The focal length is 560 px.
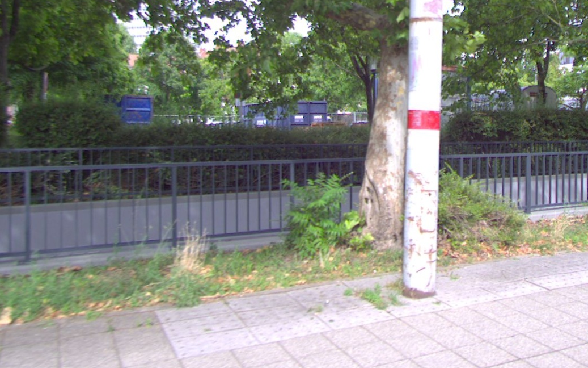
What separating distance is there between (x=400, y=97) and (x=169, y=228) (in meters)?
12.3

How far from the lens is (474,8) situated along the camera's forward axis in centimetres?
1119

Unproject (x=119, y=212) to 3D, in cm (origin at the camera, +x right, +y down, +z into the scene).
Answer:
(-297, 45, 1034)

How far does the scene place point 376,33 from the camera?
18.6 feet

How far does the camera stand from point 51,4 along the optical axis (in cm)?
1466

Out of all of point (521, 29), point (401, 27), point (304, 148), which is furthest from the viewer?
point (401, 27)

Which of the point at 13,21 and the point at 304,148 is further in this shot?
the point at 13,21

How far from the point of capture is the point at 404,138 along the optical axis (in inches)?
542

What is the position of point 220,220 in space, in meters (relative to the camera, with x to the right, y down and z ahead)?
(-1.33, 0.65, 11.01)

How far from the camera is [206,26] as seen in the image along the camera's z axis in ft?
38.6

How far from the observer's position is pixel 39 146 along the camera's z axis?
35.8ft

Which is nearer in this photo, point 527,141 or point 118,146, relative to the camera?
point 118,146

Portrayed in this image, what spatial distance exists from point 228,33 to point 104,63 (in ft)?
43.4

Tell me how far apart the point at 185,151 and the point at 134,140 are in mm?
939

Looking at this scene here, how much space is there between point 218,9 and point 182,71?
6.07 ft

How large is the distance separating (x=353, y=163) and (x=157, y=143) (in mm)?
5624

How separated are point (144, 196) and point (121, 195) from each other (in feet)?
1.31

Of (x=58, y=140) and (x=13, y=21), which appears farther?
(x=13, y=21)

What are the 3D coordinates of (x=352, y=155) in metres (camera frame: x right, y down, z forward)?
(0.75, -0.35, 7.05)

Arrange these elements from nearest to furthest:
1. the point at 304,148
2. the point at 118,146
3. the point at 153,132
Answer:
the point at 118,146 → the point at 153,132 → the point at 304,148

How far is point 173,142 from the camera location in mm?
11622

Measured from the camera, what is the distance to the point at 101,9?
10.5m

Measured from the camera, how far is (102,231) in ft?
33.7
